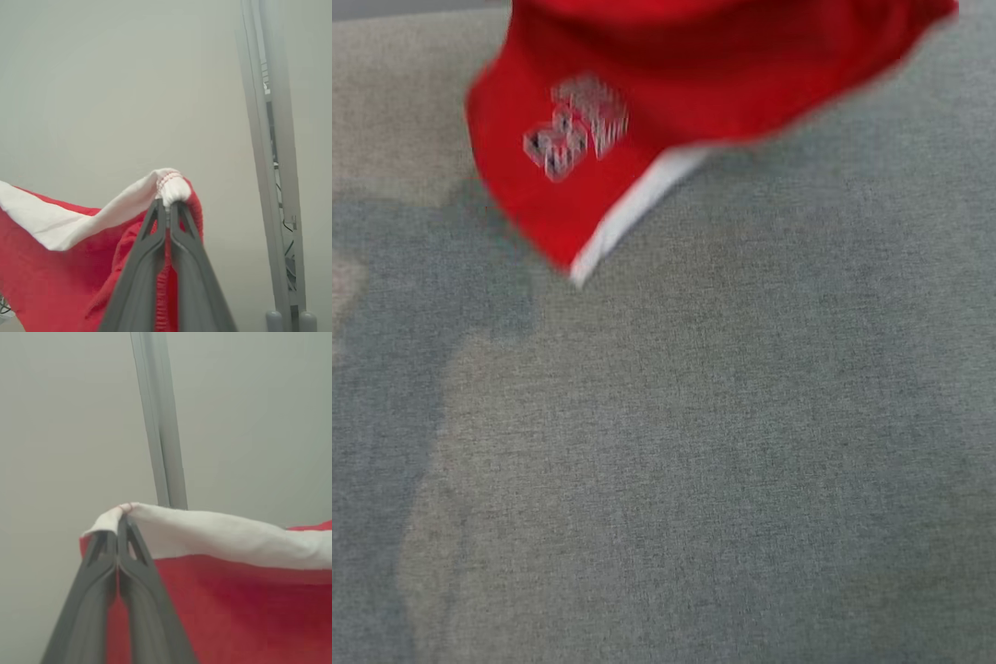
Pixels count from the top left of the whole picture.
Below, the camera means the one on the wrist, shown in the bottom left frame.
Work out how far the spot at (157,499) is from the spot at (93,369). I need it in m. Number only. 0.266
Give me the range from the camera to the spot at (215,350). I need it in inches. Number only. 21.7
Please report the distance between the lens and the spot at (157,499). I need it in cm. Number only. 56.9
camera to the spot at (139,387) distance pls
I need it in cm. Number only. 51.2
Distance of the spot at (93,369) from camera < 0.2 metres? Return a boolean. false
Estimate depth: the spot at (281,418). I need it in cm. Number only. 67.5
